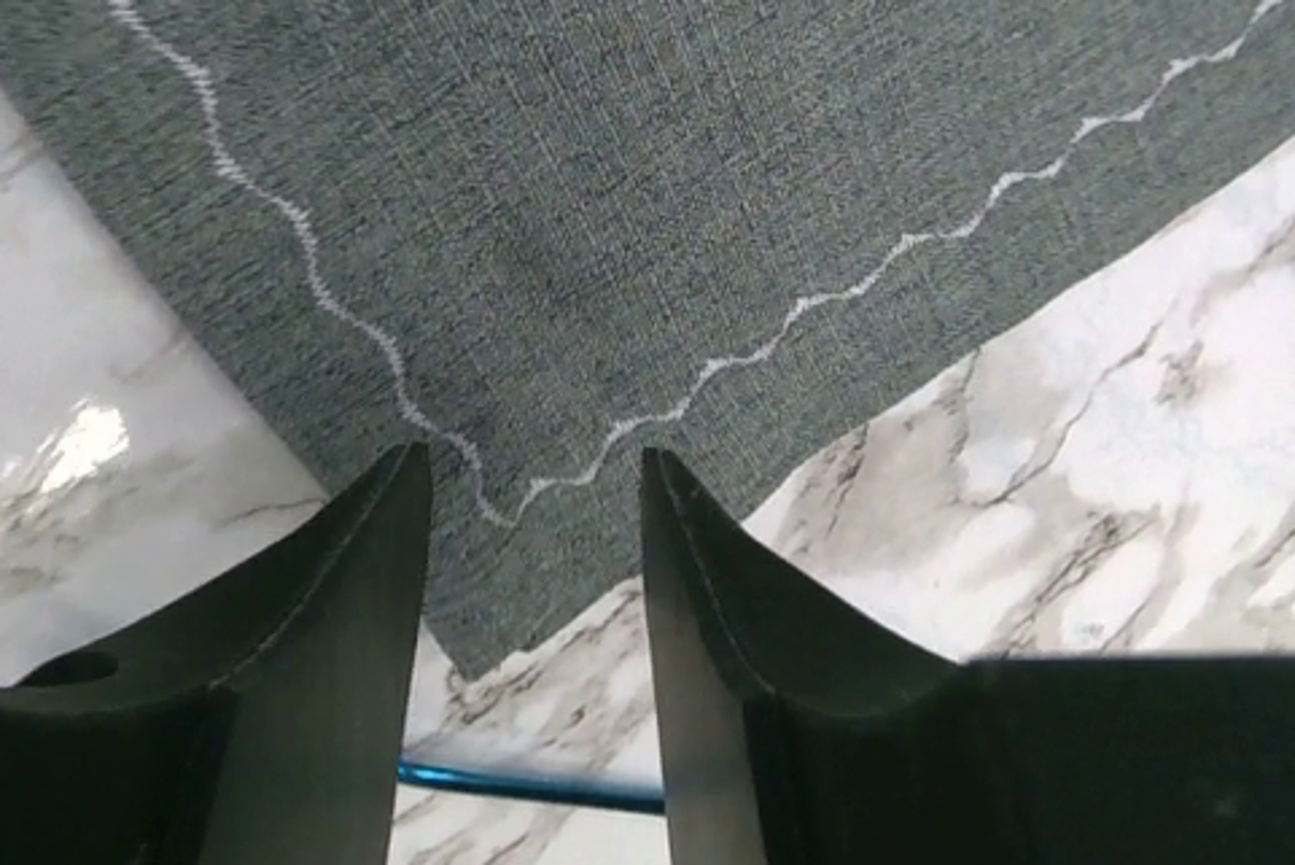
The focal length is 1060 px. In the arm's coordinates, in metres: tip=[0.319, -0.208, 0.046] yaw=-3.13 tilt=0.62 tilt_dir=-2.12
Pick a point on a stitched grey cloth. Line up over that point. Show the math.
Stitched grey cloth: at (620, 1)
Where the gripper would land: (474, 390)
Gap right in the picture ≈ 0.025 m
Gap up in the picture ≈ 0.062 m
Picture right, in the arm's axes = (cos(yaw), sin(yaw)) = (cos(-3.13), sin(-3.13)) = (-1.000, -0.012)
Picture up, in the arm's axes = (-sin(yaw), cos(yaw)) = (0.012, -1.000)
Move = gap right × picture right + gap up × picture up = 0.025 × (-1.000, -0.012) + 0.062 × (0.012, -1.000) = (-0.024, -0.062) m
Goal = tip + move = (0.319, -0.208) + (-0.024, -0.062) = (0.295, -0.270) m
Distance to move = √((-0.024)² + (-0.062)²) = 0.066 m
Lined up to begin with (within 0.02 m)? 0.066 ≥ 0.02, so no
